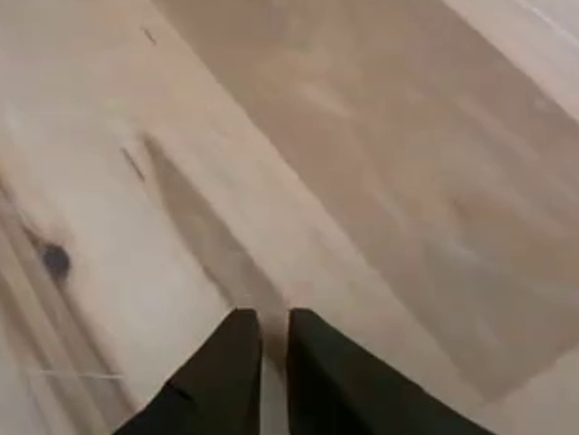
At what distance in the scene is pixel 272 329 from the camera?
0.116 meters

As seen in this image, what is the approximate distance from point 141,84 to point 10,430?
0.261 feet

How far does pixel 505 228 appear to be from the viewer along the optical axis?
0.116 metres

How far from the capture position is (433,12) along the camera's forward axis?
13.0 cm

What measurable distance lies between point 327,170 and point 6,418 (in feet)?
0.272

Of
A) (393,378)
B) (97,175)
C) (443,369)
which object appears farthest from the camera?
(97,175)

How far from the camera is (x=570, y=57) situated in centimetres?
12.3

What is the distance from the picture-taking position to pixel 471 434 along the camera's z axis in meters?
0.067

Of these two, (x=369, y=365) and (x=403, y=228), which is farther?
(x=403, y=228)

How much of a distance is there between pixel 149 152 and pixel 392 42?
5.5 cm

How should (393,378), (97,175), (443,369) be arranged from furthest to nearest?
(97,175) > (443,369) > (393,378)

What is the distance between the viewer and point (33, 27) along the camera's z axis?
5.73 inches

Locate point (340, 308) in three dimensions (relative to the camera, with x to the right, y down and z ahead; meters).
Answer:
(0.009, 0.017, 0.116)

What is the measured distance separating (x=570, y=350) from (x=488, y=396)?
0.015 metres

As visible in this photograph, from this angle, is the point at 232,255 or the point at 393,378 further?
the point at 232,255

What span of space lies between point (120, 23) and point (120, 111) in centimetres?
2.3

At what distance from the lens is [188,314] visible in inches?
4.70

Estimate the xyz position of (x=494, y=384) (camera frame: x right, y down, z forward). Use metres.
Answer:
(0.034, 0.028, 0.109)

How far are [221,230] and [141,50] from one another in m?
0.048

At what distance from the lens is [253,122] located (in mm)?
129

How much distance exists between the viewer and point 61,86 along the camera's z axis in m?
0.139

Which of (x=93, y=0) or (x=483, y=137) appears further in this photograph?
(x=93, y=0)

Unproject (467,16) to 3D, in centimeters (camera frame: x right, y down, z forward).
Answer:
(3.5, -4.0, 12.9)
